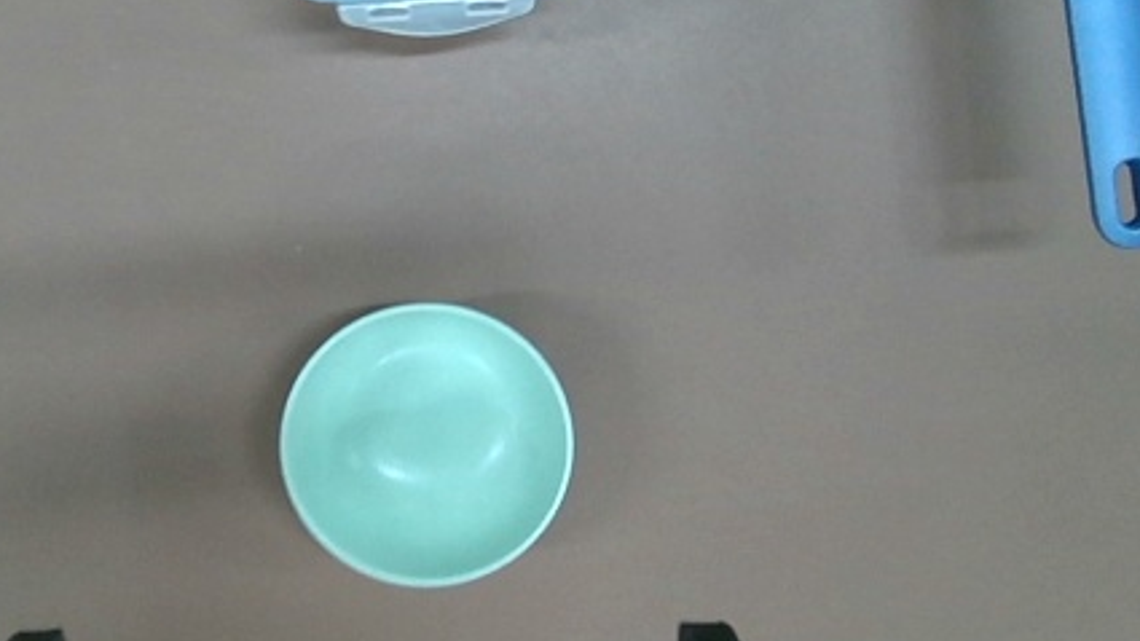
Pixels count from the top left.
The distance between the camera and the green bowl comes out to 52 centimeters.
The breadth of the green bowl is about 14 centimeters.
